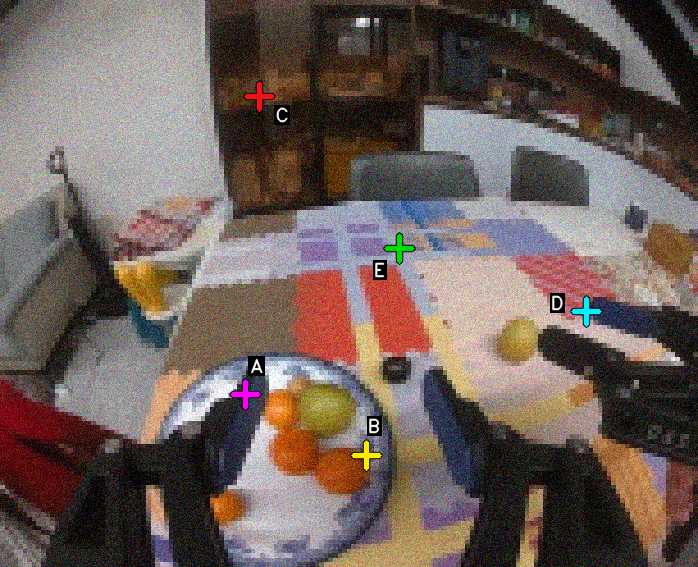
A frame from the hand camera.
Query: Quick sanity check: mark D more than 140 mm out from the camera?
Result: Yes
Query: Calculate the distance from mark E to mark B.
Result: Approximately 354 mm
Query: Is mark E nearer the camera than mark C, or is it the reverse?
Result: Mark E
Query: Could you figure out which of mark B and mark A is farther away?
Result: Mark B
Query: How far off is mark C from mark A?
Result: Approximately 1302 mm
